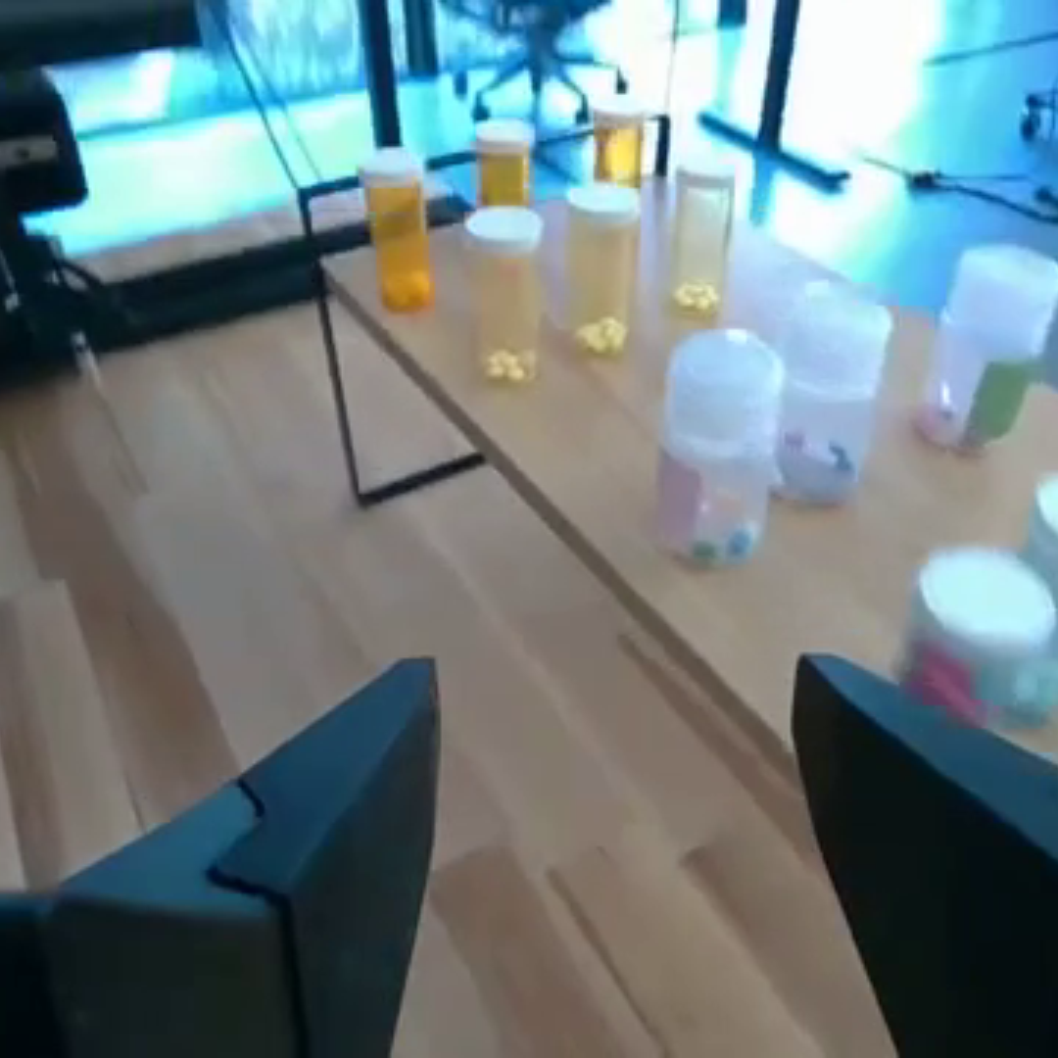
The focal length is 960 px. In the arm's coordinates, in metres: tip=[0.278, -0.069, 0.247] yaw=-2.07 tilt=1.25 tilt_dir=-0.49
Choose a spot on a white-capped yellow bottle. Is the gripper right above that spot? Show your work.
White-capped yellow bottle: pixel (501, 230)
Spot straight below the gripper: below the image
Offset right in the image: about -0.026 m
Offset up in the image: about 0.244 m
Image right, in the arm's axes = (cos(yaw), sin(yaw)) = (cos(-2.07), sin(-2.07)) = (-0.479, -0.878)
Image up, in the arm's axes = (-sin(yaw), cos(yaw)) = (0.878, -0.479)
Move = offset right * image right + offset up * image up = -0.026 * (-0.479, -0.878) + 0.244 * (0.878, -0.479) = (0.227, -0.094) m
Goal = tip + move = (0.278, -0.069) + (0.227, -0.094) = (0.505, -0.163) m
Length of the move = sqrt(0.227^2 + (-0.094)^2) = 0.246 m
Lined up (within 0.02 m)? 0.246 >= 0.02, so no
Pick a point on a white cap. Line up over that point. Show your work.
White cap: pixel (983, 592)
Spot straight below the gripper: below the image
Offset right in the image: about 0.082 m
Offset up in the image: about 0.075 m
Image right, in the arm's axes = (cos(yaw), sin(yaw)) = (cos(-2.07), sin(-2.07)) = (-0.479, -0.878)
Image up, in the arm's axes = (-sin(yaw), cos(yaw)) = (0.878, -0.479)
Move = offset right * image right + offset up * image up = 0.082 * (-0.479, -0.878) + 0.075 * (0.878, -0.479) = (0.027, -0.108) m
Goal = tip + move = (0.278, -0.069) + (0.027, -0.108) = (0.305, -0.177) m
Length of the move = sqrt(0.027^2 + (-0.108)^2) = 0.111 m
Lined up to begin with (within 0.02 m)? 0.111 >= 0.02, so no
